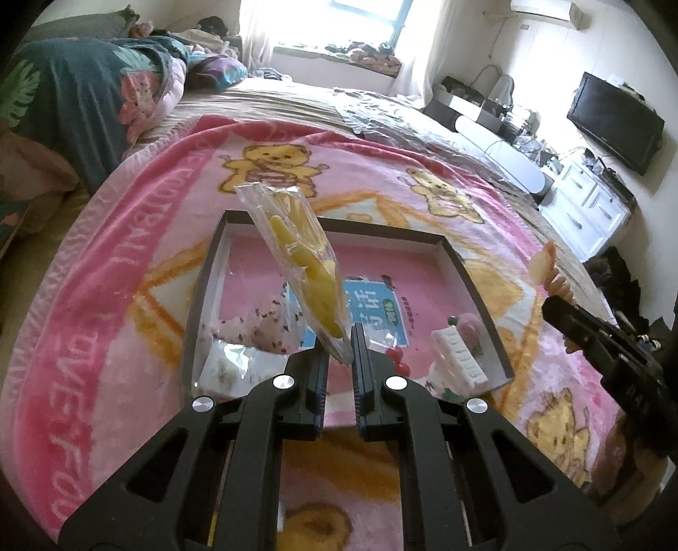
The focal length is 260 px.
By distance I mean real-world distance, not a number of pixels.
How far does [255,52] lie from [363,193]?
2353 millimetres

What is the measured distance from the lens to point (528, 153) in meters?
1.498

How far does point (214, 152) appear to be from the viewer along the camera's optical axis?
17.15 inches

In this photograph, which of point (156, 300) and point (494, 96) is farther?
point (494, 96)

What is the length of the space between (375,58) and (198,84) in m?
2.090

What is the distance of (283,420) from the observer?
67 mm

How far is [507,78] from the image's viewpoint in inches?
65.62

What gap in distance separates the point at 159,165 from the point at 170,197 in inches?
4.20

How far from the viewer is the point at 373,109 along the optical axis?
3.503 feet

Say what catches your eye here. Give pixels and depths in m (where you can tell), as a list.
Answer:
- pink teddy-bear blanket (127, 254): 0.241 m
- speckled bag (263, 326): 0.198 m
- TV (615, 123)
- shallow box (423, 282): 0.330 m
- dark floral duvet (76, 98)
- white comb-like clip (458, 356): 0.216 m

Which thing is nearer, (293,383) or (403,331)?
(293,383)

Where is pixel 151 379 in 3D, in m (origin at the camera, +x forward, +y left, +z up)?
(0.166, 0.159, -0.092)

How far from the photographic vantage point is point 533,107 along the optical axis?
1449 mm

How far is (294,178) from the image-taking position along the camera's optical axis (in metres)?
0.432

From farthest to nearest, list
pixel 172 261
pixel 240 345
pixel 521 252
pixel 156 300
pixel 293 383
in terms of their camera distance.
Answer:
pixel 521 252
pixel 172 261
pixel 156 300
pixel 240 345
pixel 293 383

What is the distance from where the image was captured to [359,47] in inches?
76.77

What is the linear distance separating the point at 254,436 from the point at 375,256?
29.9 cm

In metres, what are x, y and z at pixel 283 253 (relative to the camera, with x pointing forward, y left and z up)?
(0.104, 0.022, 0.007)
